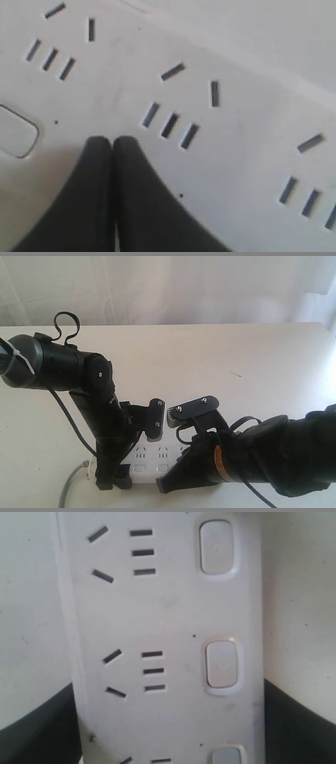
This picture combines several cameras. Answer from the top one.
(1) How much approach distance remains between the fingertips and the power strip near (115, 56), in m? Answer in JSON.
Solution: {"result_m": 0.014}
